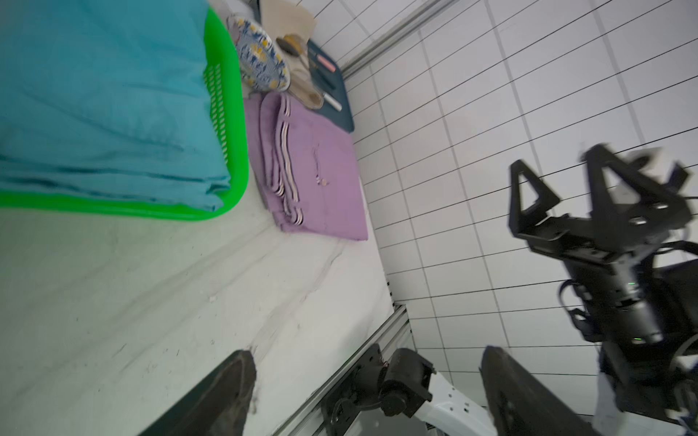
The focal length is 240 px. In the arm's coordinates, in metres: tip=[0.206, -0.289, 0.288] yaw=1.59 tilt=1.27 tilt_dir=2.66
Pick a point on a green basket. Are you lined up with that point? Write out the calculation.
Green basket: pixel (221, 73)
Spot straight below the gripper: (103, 362)
Gap right in the image ≈ -0.028 m (as if seen from straight overhead; perspective puts the point's pixel right of the landing spot)
Gap up in the image ≈ 0.291 m
Image right, in the arm's axes = (cos(yaw), sin(yaw)) = (cos(1.59), sin(1.59)) = (-0.019, 1.000)
Image up, in the arm's axes = (-sin(yaw), cos(yaw)) = (-1.000, -0.019)
Move = gap right × image right + gap up × image up = -0.028 × (-0.019, 1.000) + 0.291 × (-1.000, -0.019) = (-0.290, -0.034) m
Target = tip + move = (0.206, -0.289) + (-0.290, -0.034) = (-0.084, -0.323) m
Length of the move = √((-0.290)² + (-0.034)²) = 0.292 m
Lined up (within 0.02 m)? 0.292 ≥ 0.02, so no
